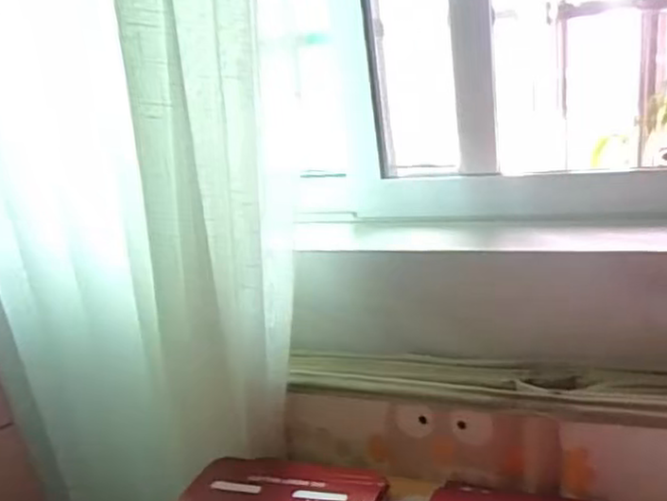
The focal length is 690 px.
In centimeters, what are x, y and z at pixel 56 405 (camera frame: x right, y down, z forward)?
(-35.7, 20.6, 93.2)

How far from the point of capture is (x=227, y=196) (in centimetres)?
70.7

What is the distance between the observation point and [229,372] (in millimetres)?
758

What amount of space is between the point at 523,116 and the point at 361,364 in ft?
1.725

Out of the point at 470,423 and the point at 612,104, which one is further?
the point at 612,104

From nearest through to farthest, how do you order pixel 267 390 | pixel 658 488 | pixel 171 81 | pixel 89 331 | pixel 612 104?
pixel 658 488
pixel 171 81
pixel 267 390
pixel 89 331
pixel 612 104

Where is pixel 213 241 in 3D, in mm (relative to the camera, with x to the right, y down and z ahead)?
(-116, -5, 712)

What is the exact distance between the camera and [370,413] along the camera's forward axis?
729 mm

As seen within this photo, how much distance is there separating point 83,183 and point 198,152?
0.197 m

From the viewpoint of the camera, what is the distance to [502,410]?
2.155 ft

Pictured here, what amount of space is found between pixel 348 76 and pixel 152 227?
0.295 m

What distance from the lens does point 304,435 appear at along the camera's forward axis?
0.789 meters

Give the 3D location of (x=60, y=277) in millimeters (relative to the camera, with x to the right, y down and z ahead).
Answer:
(-312, 37, 853)

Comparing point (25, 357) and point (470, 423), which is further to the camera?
point (25, 357)

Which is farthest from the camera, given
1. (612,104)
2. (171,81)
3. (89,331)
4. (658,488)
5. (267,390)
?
(612,104)

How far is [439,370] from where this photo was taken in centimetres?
71.0

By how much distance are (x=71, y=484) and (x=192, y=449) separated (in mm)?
304

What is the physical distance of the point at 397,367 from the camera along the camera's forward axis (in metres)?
0.723

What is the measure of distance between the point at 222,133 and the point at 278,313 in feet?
0.604

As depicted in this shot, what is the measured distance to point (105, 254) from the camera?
0.873 metres

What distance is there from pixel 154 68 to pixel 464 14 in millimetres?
393

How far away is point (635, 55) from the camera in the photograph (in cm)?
98.9

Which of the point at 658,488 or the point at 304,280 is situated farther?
the point at 304,280
